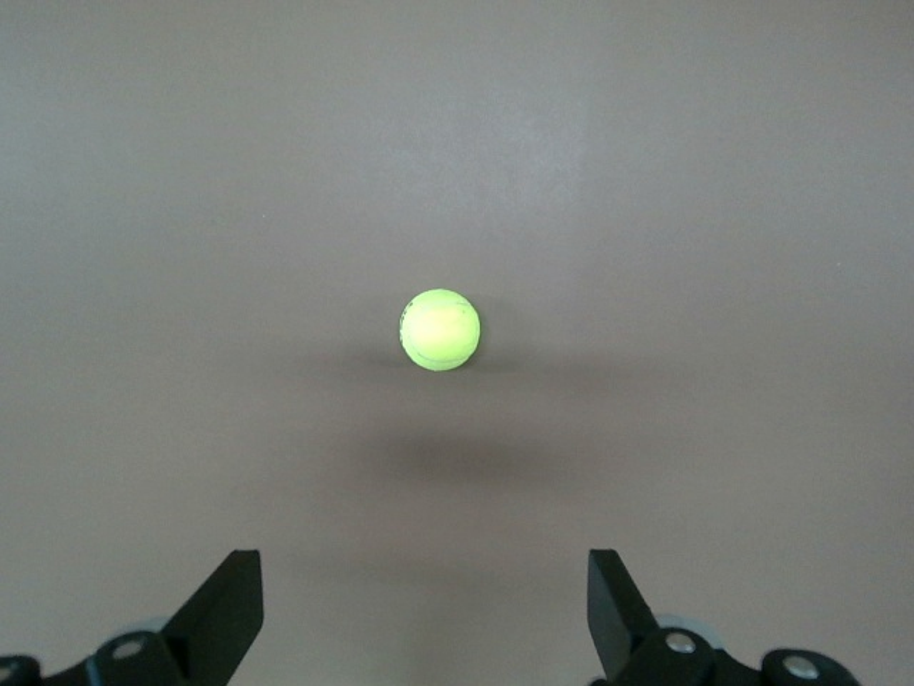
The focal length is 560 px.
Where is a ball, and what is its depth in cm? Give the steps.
Position in the image: (437, 327)
Edges: (399, 330), (480, 330)
Apparent span = 480 - 399 = 81 px
Real span: about 6.6 cm
Depth = focal length * real span / apparent span = 560 * 6.6 / 81 = 45.6 cm
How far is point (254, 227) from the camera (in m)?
0.477
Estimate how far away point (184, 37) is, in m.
0.451
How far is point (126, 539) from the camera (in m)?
0.540
